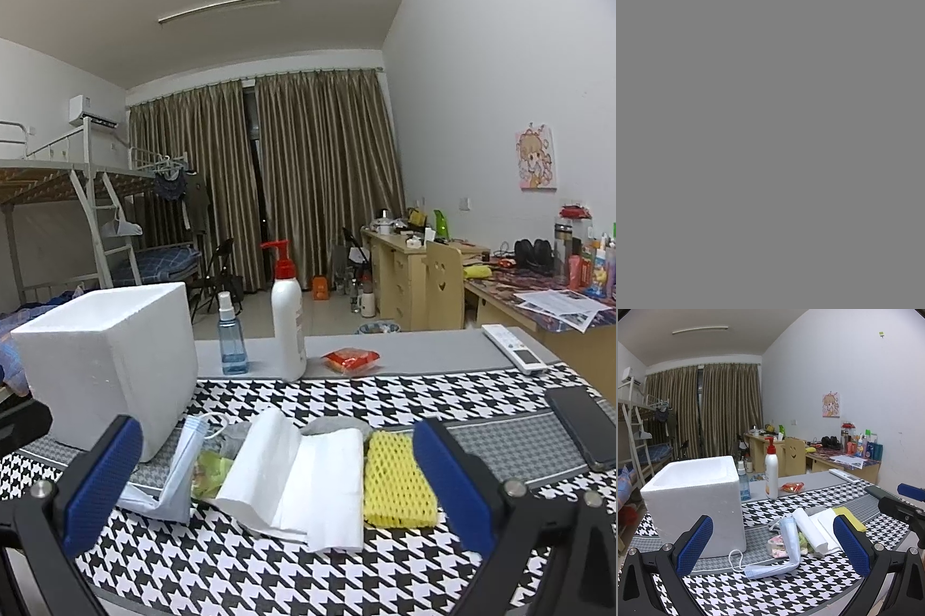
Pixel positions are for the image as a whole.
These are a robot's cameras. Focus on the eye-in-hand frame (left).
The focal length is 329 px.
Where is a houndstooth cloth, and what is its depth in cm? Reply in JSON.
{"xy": [329, 559], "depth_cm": 20.2}
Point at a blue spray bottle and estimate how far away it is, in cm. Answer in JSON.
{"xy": [232, 342], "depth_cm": 50.3}
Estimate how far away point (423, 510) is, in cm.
21.8
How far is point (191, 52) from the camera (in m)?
2.789
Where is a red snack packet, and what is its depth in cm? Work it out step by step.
Position in the image: (351, 360)
Endpoints: (326, 363), (379, 358)
Span in pixels = sqrt((379 - 326)^2 + (363 - 358)^2) = 53 px
Real span ≈ 8.1 cm
Distance = focal length * real span / span in pixels = 329 * 8.1 / 53 = 50.3 cm
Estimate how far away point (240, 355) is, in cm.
51.2
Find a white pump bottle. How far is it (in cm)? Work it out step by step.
Position in the image: (288, 325)
Endpoints: (278, 240), (294, 379)
Span in pixels = sqrt((294 - 278)^2 + (379 - 240)^2) = 140 px
Real span ≈ 19.9 cm
Distance = focal length * real span / span in pixels = 329 * 19.9 / 140 = 46.8 cm
